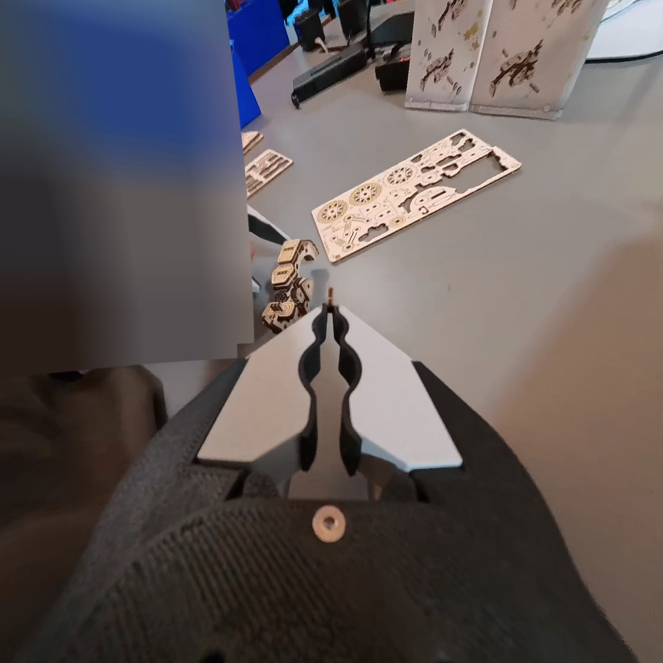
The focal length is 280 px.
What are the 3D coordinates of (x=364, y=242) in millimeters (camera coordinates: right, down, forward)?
(28, -78, 242)

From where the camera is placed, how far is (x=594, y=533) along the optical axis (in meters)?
0.11

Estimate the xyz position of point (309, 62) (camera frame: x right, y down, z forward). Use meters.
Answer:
(-0.048, -0.583, 0.604)

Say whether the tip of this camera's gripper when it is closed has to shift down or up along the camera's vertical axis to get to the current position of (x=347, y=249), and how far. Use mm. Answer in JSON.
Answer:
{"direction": "up", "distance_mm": 58}

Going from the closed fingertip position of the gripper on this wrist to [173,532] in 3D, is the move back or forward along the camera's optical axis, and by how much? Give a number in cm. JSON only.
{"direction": "back", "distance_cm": 10.4}

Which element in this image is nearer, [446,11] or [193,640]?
[193,640]

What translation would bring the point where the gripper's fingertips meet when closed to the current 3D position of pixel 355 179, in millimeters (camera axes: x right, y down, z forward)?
(26, -150, 149)

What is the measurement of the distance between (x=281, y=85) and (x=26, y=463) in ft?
2.46

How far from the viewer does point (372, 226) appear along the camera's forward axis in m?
0.25

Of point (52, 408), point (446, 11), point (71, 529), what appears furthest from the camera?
point (446, 11)

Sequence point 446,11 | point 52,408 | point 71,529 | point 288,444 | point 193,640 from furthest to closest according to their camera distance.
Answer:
point 446,11 → point 52,408 → point 71,529 → point 288,444 → point 193,640

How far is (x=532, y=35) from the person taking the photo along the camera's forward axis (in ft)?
0.71

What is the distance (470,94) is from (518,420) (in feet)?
1.04

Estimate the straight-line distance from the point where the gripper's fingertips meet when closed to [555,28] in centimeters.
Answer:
27.1

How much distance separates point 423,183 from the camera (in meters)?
0.25

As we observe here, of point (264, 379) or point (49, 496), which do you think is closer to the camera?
point (264, 379)

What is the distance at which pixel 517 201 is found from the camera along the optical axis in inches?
8.02

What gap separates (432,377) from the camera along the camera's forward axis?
0.09 m

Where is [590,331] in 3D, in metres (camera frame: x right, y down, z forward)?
(0.134, 0.000, 0.143)

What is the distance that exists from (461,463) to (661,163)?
25.2 centimetres

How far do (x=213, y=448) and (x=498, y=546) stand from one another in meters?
0.06

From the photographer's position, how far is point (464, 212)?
0.22 m

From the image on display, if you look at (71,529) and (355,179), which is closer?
(71,529)

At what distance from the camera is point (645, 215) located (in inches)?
6.41

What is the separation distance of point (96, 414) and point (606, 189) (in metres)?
0.41

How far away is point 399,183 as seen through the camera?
0.871 feet

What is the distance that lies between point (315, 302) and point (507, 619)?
0.673 feet
